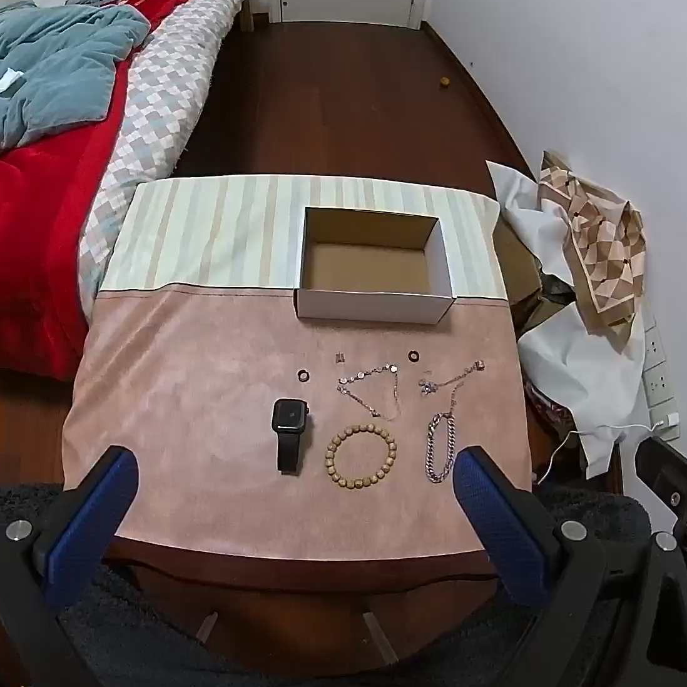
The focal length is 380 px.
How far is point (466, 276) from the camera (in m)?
0.49
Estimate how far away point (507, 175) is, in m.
0.92
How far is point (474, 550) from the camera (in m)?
0.35
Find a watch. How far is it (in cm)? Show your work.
Position in the image: (288, 410)
Endpoints: (283, 473), (292, 398)
Size in pixels = √((292 − 283)² + (473 − 398)²) = 76 px
True size ≈ 8.0 cm
Distance from the camera = focal length × true size ÷ size in pixels = 380 × 8.0 ÷ 76 = 40.0 cm
